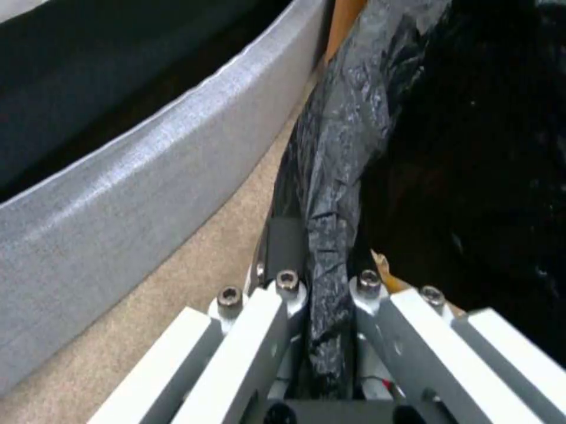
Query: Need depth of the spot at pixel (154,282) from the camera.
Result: 47.1 centimeters.
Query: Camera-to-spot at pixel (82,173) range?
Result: 32.6 centimeters.
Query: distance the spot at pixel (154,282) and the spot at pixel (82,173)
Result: 18.9 centimeters.
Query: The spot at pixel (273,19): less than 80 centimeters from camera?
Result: Yes.
